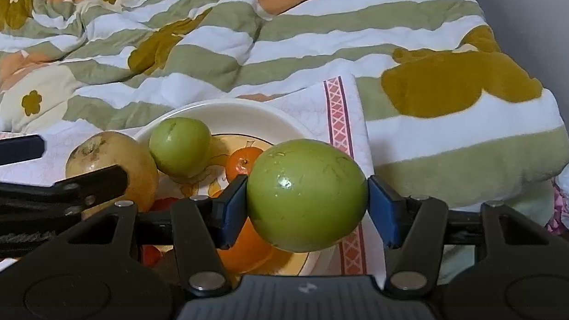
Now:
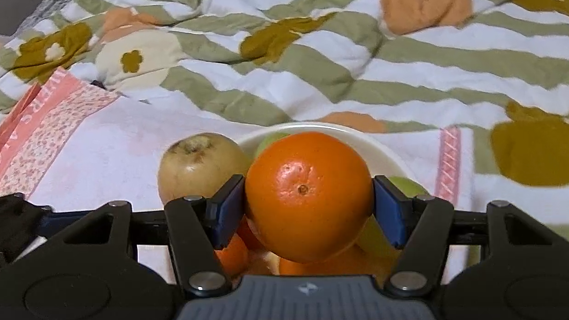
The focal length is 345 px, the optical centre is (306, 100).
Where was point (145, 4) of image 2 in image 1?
[33, 44]
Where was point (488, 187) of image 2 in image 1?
[392, 129]
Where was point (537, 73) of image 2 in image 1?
[419, 17]
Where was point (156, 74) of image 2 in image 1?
[56, 109]
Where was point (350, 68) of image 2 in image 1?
[235, 55]
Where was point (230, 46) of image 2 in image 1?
[119, 63]
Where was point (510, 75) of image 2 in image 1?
[392, 25]
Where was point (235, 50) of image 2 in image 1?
[124, 66]
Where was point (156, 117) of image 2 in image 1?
[61, 143]
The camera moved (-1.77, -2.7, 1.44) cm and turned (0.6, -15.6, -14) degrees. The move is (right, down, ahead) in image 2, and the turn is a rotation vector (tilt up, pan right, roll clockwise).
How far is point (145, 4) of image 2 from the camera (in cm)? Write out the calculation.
Same point in image 1: (33, 44)
Lens distortion: too large to triangulate
Depth ~ 96.0 cm
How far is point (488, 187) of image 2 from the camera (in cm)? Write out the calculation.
Same point in image 1: (392, 129)
Lens distortion: too large to triangulate
Depth ~ 37.1 cm
